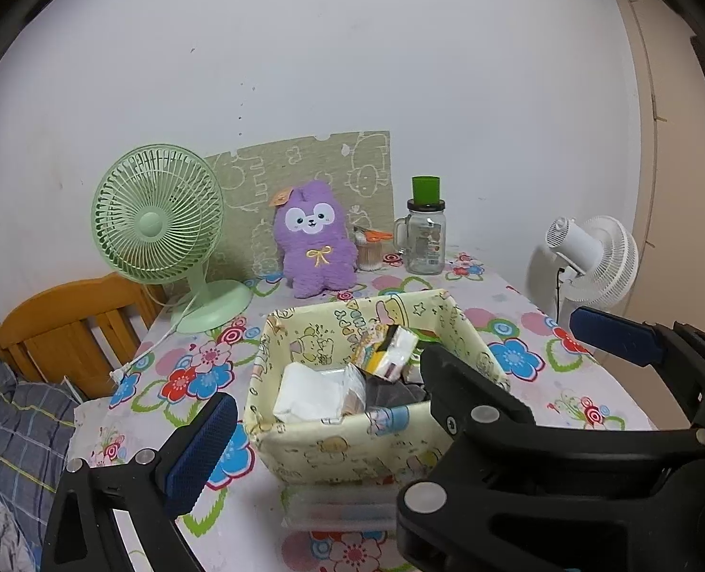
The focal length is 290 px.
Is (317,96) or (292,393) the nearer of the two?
(292,393)

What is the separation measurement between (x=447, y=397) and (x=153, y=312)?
2.227 feet

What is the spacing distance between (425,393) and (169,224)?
375mm

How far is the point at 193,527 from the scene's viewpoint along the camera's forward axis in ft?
0.547

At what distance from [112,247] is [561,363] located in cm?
65.1

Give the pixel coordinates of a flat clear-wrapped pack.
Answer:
[339, 507]

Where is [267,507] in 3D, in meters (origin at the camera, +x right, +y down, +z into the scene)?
(-0.076, 0.192, 0.194)

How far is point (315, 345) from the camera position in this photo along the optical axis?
1.030ft

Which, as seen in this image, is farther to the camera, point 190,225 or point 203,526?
point 190,225

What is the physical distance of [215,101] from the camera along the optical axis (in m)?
0.449

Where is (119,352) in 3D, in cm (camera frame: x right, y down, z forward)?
(-62.7, 16.0, 58.6)

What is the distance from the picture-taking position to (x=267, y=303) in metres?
0.518

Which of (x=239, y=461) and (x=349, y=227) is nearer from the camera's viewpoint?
(x=239, y=461)

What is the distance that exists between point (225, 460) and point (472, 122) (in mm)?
764

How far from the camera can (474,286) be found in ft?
1.631

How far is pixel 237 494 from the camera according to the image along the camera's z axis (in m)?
0.204

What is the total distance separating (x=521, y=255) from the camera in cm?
74.9

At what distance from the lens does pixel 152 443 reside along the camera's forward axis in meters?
0.249
